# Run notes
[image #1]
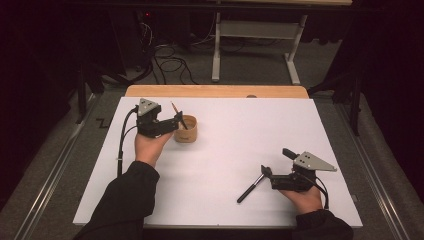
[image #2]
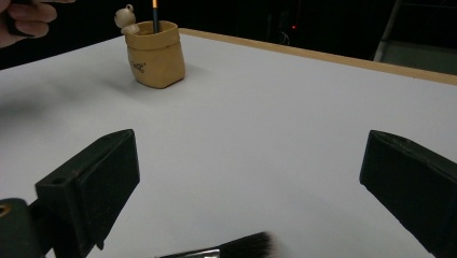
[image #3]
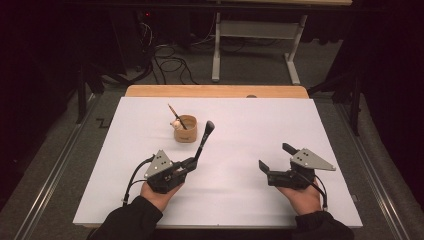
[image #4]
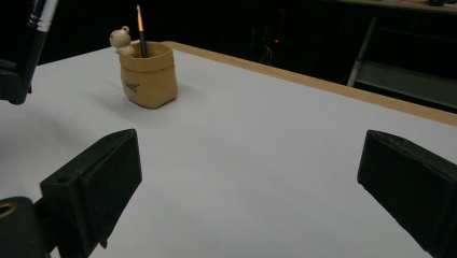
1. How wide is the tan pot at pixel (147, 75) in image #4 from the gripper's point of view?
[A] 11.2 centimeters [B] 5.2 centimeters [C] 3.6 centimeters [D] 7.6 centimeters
D
